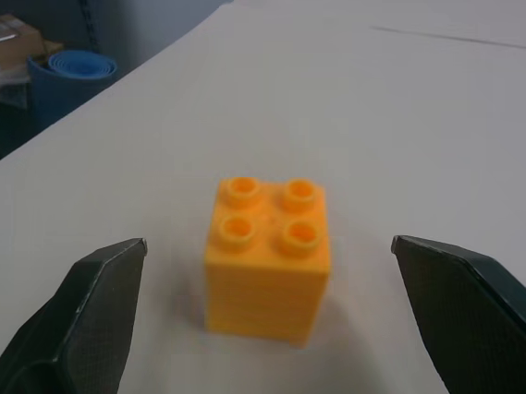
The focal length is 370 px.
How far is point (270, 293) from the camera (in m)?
0.094
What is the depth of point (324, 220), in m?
0.097
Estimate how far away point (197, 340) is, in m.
0.107
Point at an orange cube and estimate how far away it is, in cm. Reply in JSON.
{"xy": [269, 264], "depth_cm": 8.8}
